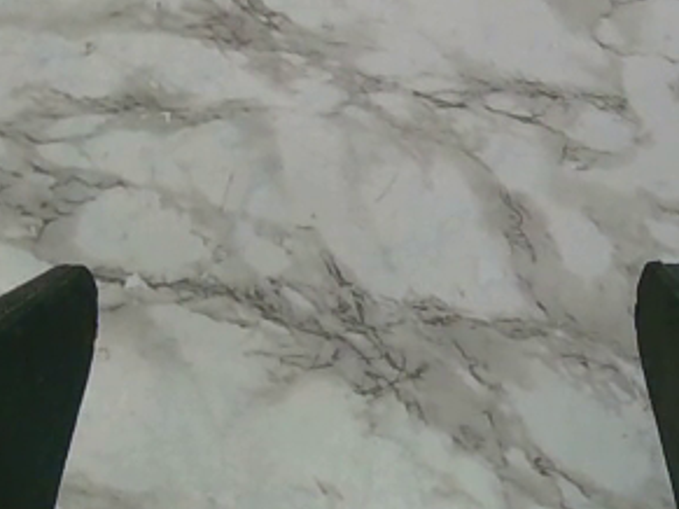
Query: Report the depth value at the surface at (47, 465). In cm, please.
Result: 13.4
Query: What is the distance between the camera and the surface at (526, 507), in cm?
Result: 44.3
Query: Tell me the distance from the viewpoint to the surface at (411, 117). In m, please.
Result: 0.503
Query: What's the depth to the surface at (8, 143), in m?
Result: 0.475
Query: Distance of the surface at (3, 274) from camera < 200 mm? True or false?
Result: False.
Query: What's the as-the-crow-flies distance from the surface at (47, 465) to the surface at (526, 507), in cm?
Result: 34.7
